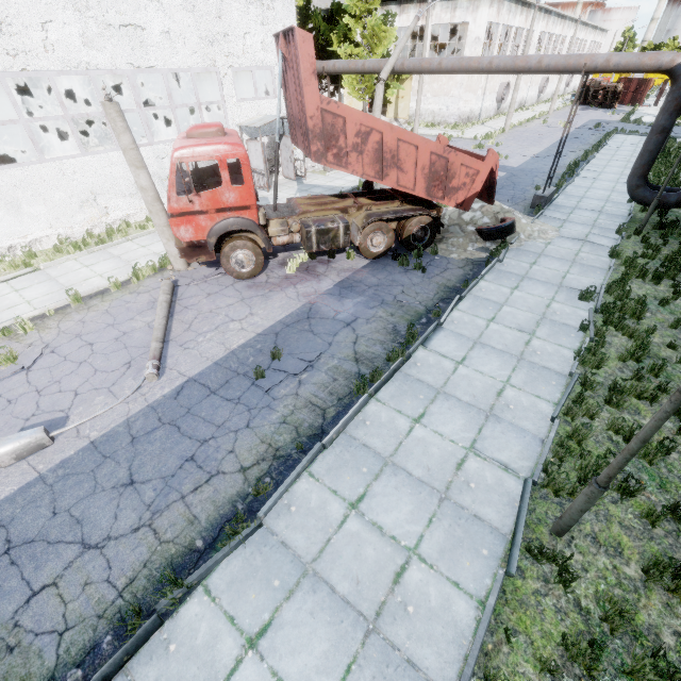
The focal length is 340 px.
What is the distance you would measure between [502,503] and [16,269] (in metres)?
15.6

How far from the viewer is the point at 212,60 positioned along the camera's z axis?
1482 cm

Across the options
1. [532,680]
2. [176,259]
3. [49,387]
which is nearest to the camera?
[532,680]

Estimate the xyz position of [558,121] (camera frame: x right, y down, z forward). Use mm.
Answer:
(23645, -23761, 37000)

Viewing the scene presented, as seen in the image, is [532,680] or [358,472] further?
[358,472]

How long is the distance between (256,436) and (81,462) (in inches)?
116

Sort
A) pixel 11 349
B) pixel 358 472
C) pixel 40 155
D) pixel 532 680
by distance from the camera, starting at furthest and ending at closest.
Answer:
pixel 40 155
pixel 11 349
pixel 358 472
pixel 532 680

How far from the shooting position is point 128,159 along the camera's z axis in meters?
8.99

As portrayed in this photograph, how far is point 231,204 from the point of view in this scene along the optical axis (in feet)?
30.0

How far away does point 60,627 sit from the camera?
13.5ft

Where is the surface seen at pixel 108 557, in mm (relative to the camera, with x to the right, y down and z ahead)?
(-3201, 2981, 4688)

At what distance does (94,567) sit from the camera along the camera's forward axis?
4.59m

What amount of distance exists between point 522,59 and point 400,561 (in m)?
17.5

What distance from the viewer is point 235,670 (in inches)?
149

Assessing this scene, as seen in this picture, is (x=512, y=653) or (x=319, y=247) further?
(x=319, y=247)

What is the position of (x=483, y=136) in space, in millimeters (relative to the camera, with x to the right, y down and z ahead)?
(12222, -17401, 29078)

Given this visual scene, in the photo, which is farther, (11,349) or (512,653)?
(11,349)

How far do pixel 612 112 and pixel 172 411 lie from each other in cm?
5744

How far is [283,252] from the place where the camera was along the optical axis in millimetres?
12211

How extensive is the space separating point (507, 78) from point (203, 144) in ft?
148

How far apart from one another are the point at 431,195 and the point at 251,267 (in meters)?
6.01

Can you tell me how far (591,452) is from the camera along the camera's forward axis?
5621mm

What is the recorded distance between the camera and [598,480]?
13.1ft
